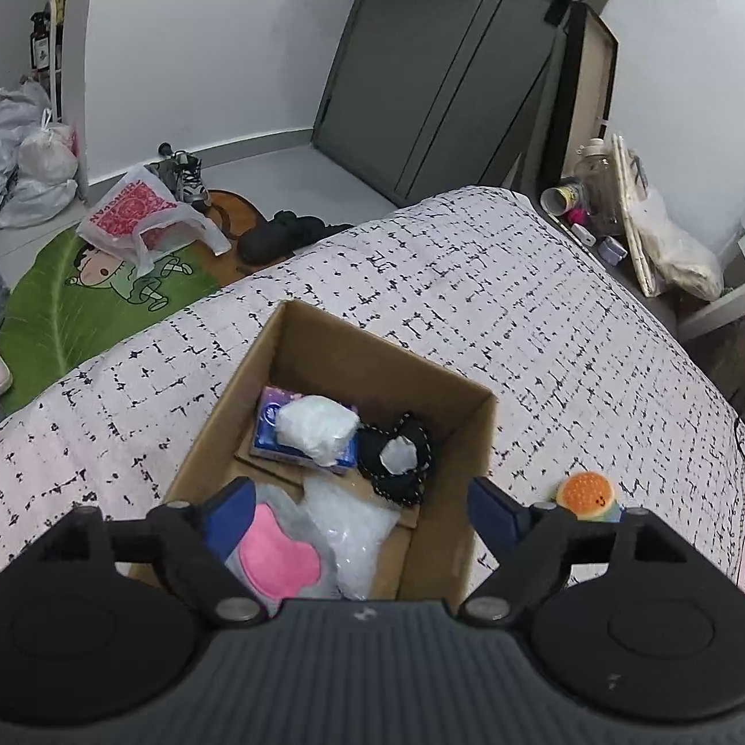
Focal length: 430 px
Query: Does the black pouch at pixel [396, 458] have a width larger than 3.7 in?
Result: No.
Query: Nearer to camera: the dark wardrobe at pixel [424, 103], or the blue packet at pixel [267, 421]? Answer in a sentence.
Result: Comparing the dark wardrobe at pixel [424, 103] and the blue packet at pixel [267, 421], the smaller distance from the camera belongs to the blue packet.
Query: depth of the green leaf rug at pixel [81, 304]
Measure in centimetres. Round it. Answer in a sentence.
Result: Relative to the camera, the green leaf rug at pixel [81, 304] sits at a depth of 82 cm.
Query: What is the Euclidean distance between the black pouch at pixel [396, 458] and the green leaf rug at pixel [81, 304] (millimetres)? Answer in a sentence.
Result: Between the black pouch at pixel [396, 458] and the green leaf rug at pixel [81, 304], the distance is 879 mm.
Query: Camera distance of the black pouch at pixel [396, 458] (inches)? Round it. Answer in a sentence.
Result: In this image, the depth of the black pouch at pixel [396, 458] is roughly 12 in.
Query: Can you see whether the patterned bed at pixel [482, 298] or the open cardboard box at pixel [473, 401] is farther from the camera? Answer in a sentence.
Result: In this photo, of the patterned bed at pixel [482, 298] and the open cardboard box at pixel [473, 401], the more distant one is the patterned bed.
